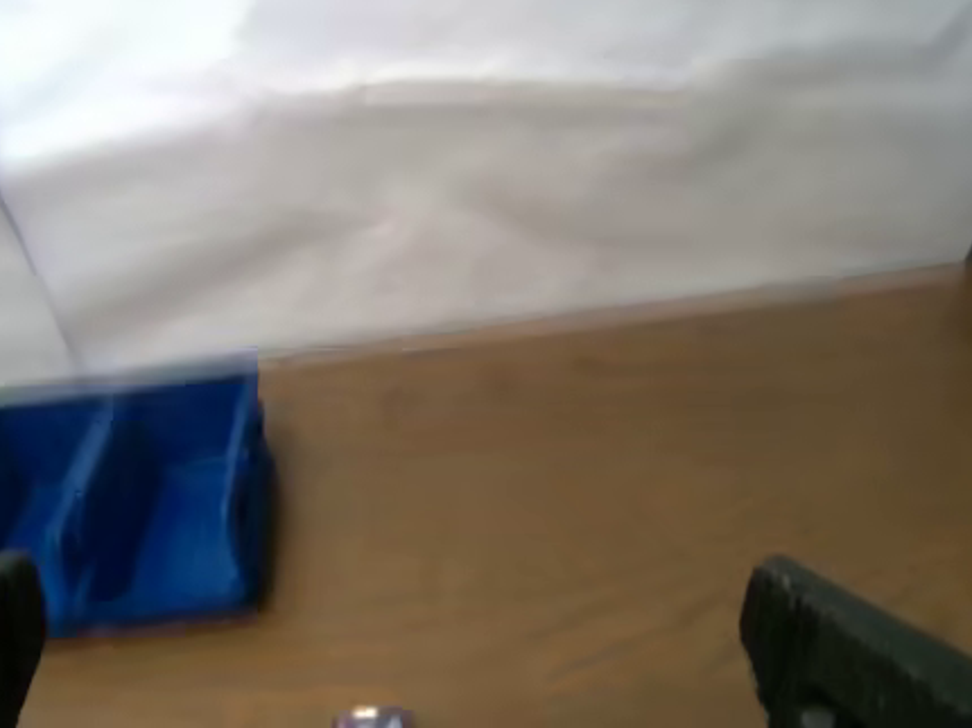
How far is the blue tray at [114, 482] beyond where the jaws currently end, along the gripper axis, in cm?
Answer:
Roughly 28.9cm ahead of the tips.
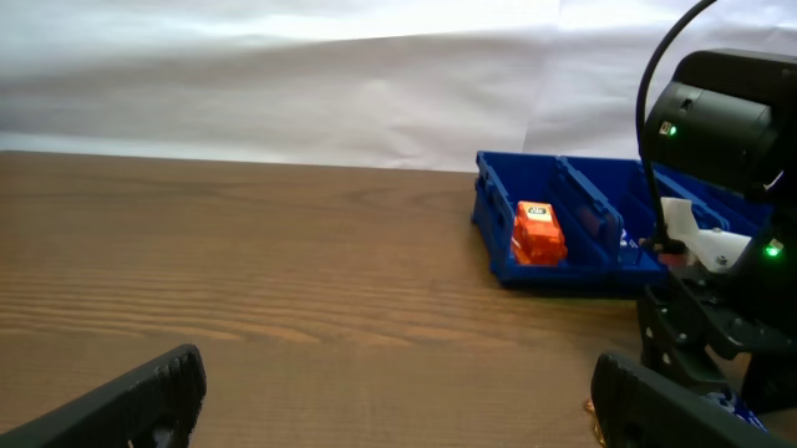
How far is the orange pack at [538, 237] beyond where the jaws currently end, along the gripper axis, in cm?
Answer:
Roughly 28.4cm ahead of the tips.
